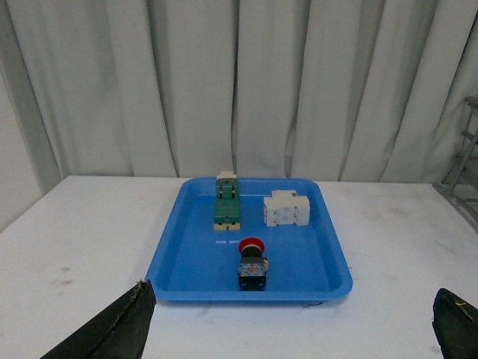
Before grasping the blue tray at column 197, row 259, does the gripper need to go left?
yep
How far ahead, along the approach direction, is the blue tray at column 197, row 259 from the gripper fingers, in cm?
34.0
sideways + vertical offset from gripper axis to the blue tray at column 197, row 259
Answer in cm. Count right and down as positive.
[-9.9, 25.3]
